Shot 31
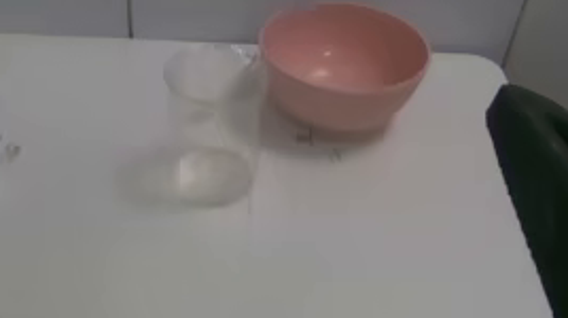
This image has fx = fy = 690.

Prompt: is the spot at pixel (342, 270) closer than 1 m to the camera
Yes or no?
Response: Yes.

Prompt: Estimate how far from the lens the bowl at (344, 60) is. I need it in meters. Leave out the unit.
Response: 0.664

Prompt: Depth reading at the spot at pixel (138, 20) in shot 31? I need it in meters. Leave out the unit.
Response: 0.709

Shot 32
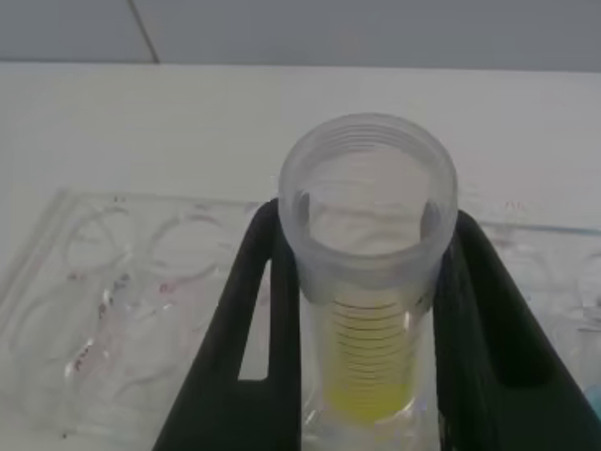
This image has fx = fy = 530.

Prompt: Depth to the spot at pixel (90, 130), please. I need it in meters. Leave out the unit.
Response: 0.353

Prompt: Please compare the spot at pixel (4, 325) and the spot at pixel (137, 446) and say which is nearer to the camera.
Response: spot at pixel (137, 446)

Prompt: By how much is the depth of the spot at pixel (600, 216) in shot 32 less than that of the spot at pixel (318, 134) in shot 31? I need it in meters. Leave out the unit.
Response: 0.370

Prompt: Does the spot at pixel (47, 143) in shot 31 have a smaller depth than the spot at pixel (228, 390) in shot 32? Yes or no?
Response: No.

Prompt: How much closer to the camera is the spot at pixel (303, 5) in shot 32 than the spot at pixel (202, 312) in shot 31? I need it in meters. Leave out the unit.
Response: 0.152

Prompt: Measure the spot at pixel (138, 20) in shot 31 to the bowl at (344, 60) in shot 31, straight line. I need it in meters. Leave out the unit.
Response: 0.219

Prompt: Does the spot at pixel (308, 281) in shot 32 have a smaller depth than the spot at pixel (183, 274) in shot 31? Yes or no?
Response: Yes.

